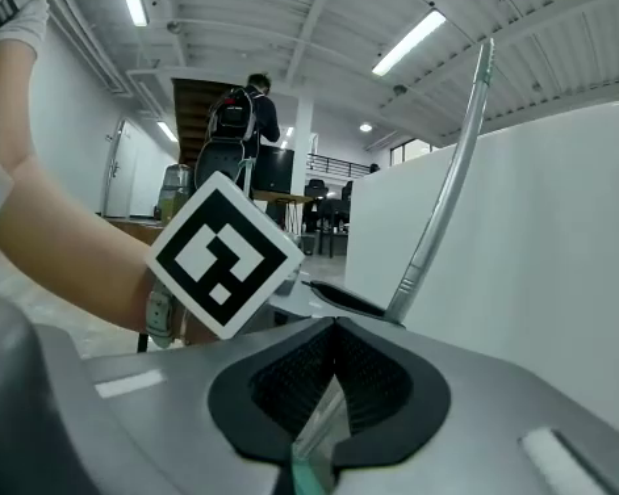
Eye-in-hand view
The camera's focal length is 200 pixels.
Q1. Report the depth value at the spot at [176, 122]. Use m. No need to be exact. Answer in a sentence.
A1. The z-distance from the camera to the spot at [176, 122] is 3.0 metres.

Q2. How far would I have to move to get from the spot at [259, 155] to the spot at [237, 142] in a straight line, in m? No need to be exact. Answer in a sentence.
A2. The real-world distance between the spot at [259, 155] and the spot at [237, 142] is approximately 0.5 metres.

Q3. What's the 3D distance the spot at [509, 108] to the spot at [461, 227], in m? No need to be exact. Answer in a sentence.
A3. Taking depth into account, the spot at [509, 108] and the spot at [461, 227] are 4.3 metres apart.

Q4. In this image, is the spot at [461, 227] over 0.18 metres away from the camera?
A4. Yes.

